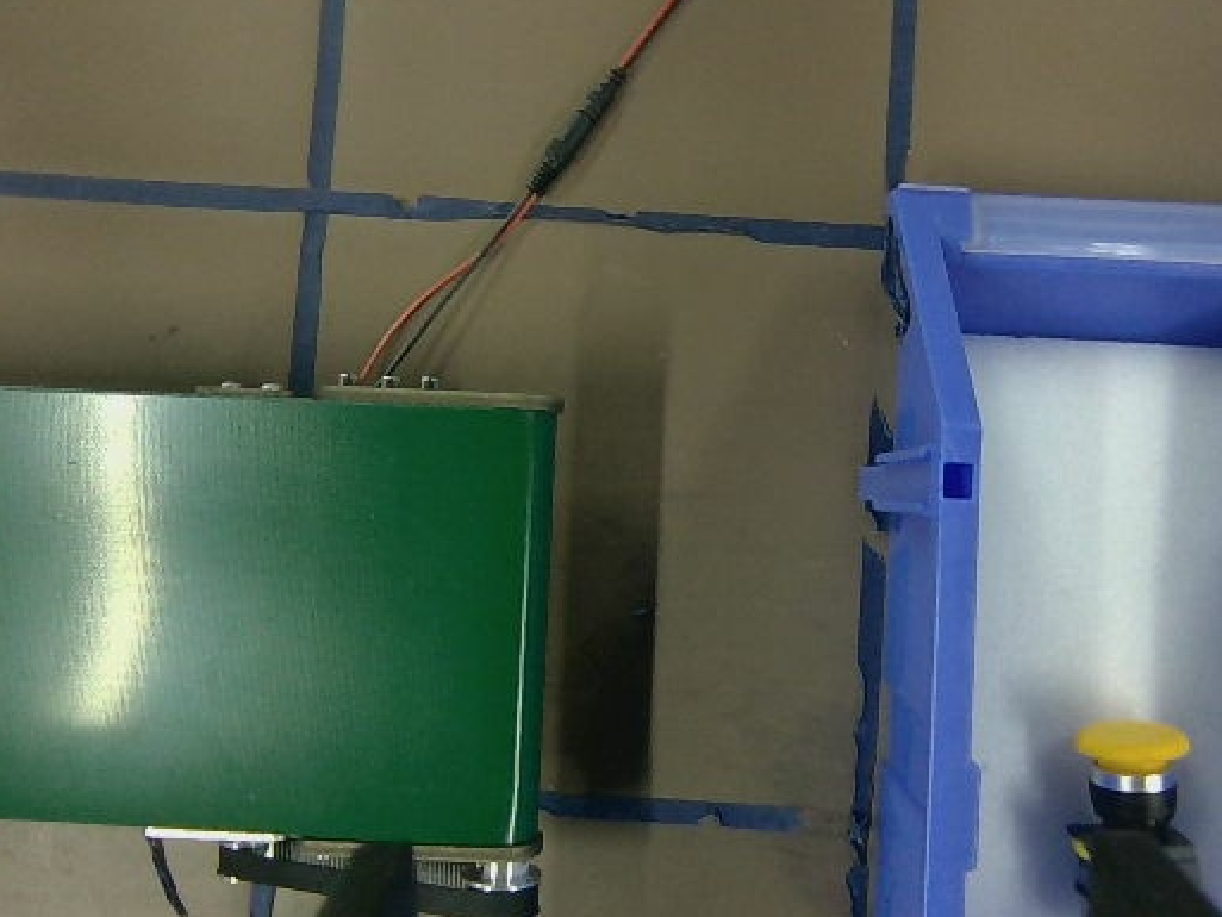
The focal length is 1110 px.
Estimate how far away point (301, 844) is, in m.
0.384
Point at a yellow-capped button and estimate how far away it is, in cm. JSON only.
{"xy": [1123, 749], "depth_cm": 39.6}
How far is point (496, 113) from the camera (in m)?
0.458
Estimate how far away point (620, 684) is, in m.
0.448
